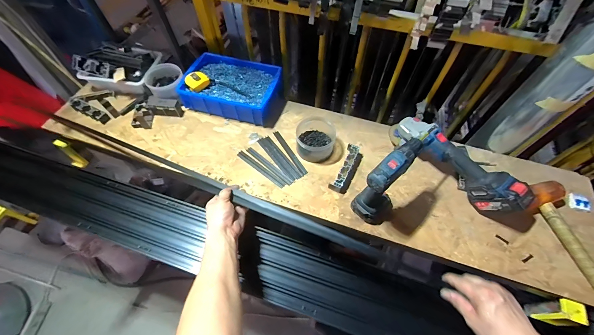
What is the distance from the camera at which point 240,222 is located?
0.574 metres

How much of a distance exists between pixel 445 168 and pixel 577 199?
34.3 centimetres

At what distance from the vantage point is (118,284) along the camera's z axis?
4.901 feet

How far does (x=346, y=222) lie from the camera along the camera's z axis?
0.695m

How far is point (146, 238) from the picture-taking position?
0.665 m

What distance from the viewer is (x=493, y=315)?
1.340 feet

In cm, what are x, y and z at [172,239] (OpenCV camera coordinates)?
(-31.6, 18.2, 66.7)

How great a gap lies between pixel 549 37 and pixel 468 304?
0.687 metres

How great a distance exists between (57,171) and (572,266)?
139.6 cm

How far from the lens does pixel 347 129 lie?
33.25 inches

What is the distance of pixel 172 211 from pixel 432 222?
2.272ft

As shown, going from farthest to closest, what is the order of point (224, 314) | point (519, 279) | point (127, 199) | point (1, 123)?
point (1, 123) → point (127, 199) → point (519, 279) → point (224, 314)

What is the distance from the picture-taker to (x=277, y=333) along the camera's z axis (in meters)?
1.326

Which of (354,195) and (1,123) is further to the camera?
(1,123)

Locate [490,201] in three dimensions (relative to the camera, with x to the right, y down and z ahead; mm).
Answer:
(481, 85, 655)

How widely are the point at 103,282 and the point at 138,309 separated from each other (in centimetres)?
26.4

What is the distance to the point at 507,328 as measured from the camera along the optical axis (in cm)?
39.9

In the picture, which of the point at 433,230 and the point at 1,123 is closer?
the point at 433,230

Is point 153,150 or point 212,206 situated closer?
point 212,206

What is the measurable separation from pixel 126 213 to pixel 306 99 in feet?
3.164

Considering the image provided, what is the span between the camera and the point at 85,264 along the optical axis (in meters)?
1.553

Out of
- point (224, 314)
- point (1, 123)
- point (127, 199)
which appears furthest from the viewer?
point (1, 123)

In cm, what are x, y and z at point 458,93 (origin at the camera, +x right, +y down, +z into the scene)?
(106.0, -48.9, 172.9)
